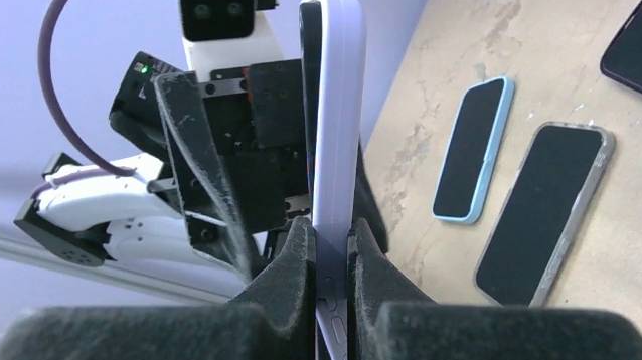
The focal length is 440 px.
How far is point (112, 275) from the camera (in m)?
0.81
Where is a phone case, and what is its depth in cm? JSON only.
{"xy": [607, 148], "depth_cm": 29.3}
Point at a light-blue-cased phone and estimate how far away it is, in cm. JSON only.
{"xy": [485, 103], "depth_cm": 44.3}
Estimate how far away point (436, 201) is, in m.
0.47
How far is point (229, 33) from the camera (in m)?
0.26
